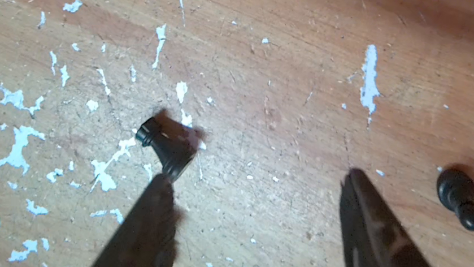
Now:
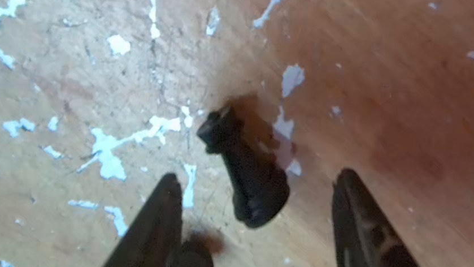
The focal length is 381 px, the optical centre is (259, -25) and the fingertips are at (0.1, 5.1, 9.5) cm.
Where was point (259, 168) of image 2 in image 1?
[178, 151]
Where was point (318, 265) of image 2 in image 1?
[236, 206]
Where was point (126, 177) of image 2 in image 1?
[116, 186]
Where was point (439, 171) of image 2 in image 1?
[278, 116]
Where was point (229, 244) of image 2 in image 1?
[183, 211]
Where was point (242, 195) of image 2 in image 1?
[165, 168]
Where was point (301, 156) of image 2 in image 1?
[202, 136]
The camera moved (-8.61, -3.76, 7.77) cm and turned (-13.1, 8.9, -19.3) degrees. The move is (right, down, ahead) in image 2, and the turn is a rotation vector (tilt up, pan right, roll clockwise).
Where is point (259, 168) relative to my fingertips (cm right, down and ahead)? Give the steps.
In image 1: (178, 151)
Lens distortion: small
Without the rotation = (178, 151) rotated by (13.1, -8.9, 19.3) degrees = (82, 17)
Disparity in x = 82 - 259 = -177 px
Pixels from centre = 82 - 259 = -177 px
Depth = (focal length × move right - pixels from centre × move ahead) / disparity = (381 × (-8.61) - (-177) × 7.77) / (-177) = (-3280.41 - (-1375.29)) / (-177) = -1905.12 / (-177) = 10.8 cm
Right of the camera ≈ 0.0 cm
Down from the camera ≈ 5.0 cm
From the fingertips = (right, down, depth) - fingertips = (0.0, 5.0, 10.8) - (0.1, 5.1, 9.5) = (-0.1, -0.1, 1.3) cm
Between the fingers? maybe
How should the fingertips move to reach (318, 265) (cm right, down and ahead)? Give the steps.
In image 1: (236, 206)
Lens distortion: small
Without the rotation = (236, 206) rotated by (13.1, -8.9, 19.3) degrees = (125, 79)
Disparity in x = 125 - 318 = -193 px
Pixels from centre = 125 - 259 = -134 px
Depth = (focal length × move right - pixels from centre × move ahead) / disparity = (381 × (-8.61) - (-134) × 7.77) / (-193) = (-3280.41 - (-1041.18)) / (-193) = -2239.23 / (-193) = 11.6 cm
Right of the camera ≈ 1.8 cm
Down from the camera ≈ 8.2 cm
From the fingertips = (right, down, depth) - fingertips = (1.8, 8.2, 11.6) - (0.1, 5.1, 9.5) = (1.7, 3.1, 2.1) cm
Between the fingers? no
